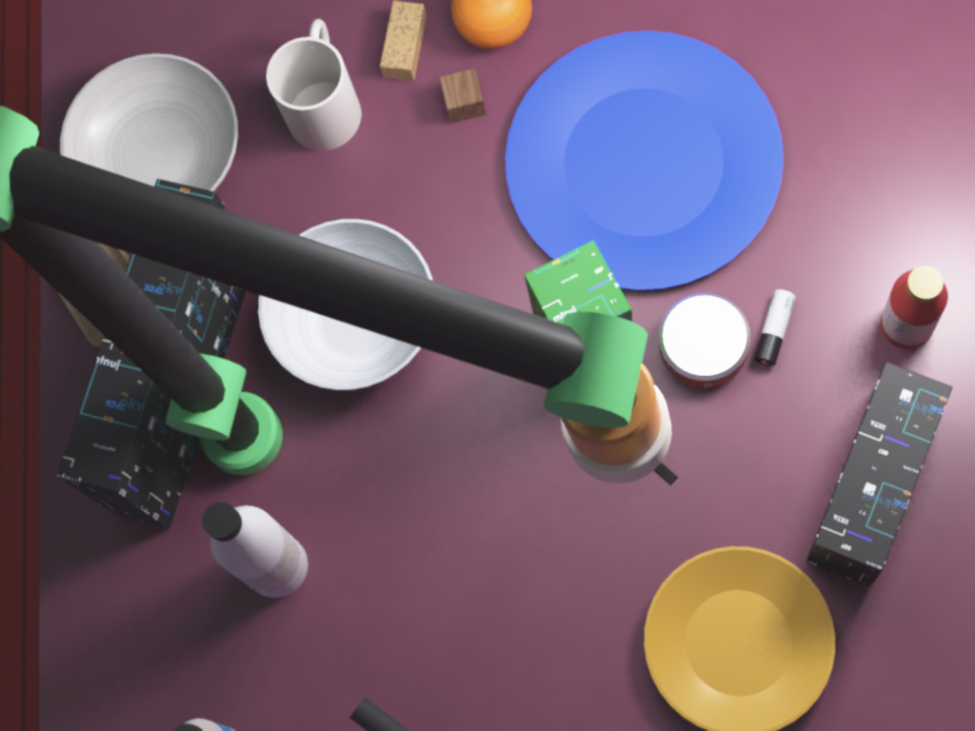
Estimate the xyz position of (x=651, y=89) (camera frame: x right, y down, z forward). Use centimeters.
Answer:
(16.2, -27.2, 182.5)

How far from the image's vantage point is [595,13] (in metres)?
1.857

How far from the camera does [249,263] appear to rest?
3.701 ft

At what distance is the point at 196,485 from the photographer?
1764mm

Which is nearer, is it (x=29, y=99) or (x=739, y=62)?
(x=739, y=62)

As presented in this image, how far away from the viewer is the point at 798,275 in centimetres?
176.5

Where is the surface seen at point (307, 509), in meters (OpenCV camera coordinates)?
(-0.171, 0.136, 1.748)

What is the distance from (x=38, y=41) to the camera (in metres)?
2.912

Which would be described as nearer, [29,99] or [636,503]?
[636,503]

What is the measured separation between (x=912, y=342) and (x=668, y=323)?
0.740 feet

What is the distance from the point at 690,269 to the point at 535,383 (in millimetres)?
596

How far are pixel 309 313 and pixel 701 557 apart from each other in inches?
17.52

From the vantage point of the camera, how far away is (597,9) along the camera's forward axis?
1.858m

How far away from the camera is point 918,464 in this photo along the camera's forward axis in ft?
5.292

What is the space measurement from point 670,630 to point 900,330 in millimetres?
345

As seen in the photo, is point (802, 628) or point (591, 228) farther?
point (591, 228)

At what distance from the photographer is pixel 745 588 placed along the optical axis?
168.5cm
